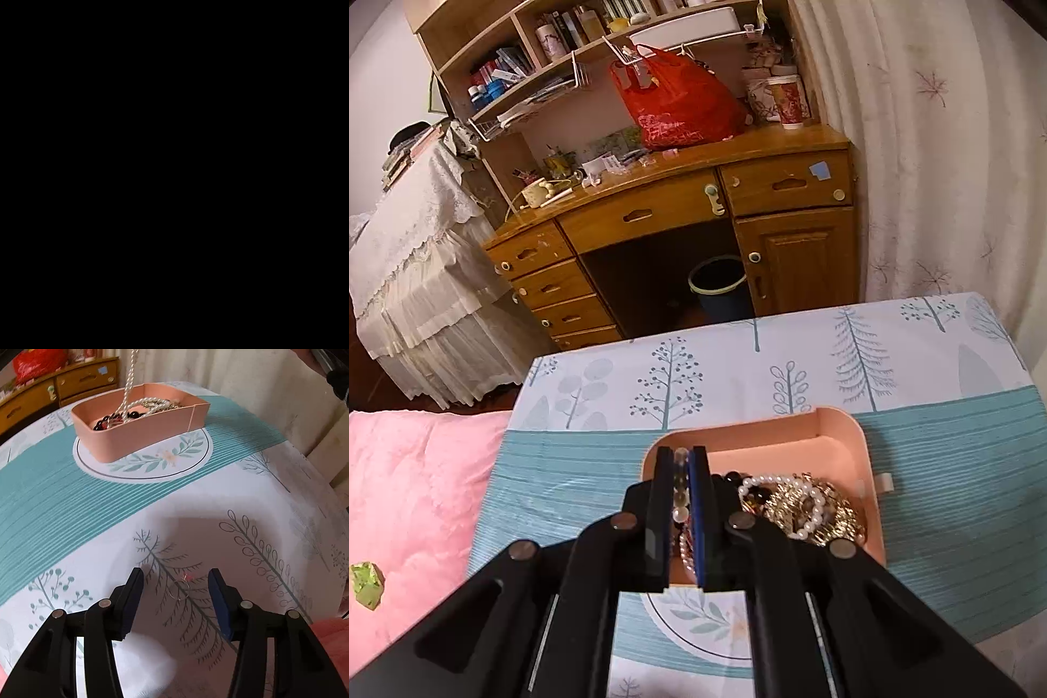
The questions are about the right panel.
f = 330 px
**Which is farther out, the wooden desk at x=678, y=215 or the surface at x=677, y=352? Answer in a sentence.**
It's the wooden desk at x=678, y=215.

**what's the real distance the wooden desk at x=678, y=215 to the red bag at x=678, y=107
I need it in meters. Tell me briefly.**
Around 0.314m, point to point.

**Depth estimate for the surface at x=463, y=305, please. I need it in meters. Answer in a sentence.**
It's 1.007m away.

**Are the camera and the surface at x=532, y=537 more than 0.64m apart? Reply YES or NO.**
NO

